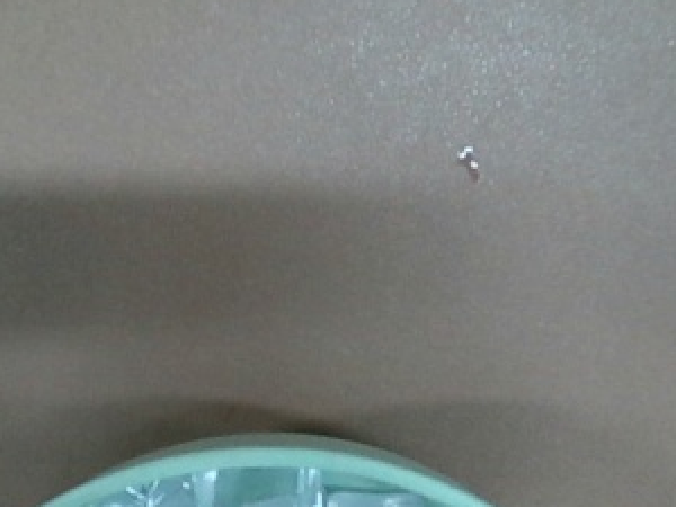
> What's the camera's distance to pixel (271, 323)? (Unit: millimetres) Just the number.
183
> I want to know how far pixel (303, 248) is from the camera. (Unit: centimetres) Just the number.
18.2
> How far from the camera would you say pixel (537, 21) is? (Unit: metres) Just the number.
0.179
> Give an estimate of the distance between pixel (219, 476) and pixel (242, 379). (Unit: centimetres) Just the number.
2.9
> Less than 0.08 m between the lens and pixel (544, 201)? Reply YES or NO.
NO
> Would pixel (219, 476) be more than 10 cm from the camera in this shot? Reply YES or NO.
YES
